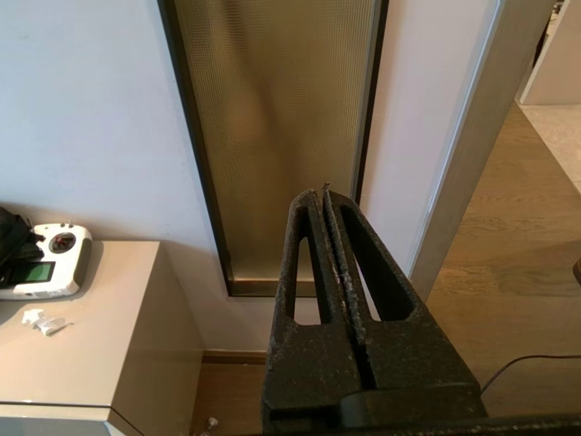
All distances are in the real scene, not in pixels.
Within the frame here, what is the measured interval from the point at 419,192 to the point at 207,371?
948mm

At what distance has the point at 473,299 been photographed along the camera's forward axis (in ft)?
5.029

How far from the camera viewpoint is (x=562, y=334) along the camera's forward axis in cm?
144.5

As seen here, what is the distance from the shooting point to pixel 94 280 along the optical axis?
75.3 cm

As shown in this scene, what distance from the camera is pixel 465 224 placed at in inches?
70.00

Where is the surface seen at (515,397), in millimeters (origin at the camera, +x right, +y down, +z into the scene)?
(720, 576, 1291)

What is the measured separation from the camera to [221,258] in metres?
0.865

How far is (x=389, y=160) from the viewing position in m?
0.672

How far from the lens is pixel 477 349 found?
4.588ft

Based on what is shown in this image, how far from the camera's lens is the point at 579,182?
1.986 meters

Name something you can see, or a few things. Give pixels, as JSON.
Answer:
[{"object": "glass strip", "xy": [275, 134]}]

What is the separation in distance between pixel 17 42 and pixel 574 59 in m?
2.692

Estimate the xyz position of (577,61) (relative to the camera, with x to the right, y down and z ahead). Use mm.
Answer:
(1599, -874, 2276)

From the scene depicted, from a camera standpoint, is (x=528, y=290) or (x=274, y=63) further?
(x=528, y=290)

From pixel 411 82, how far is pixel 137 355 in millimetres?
644

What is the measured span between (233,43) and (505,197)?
1770 millimetres

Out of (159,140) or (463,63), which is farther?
(159,140)

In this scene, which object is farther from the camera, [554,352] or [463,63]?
[554,352]
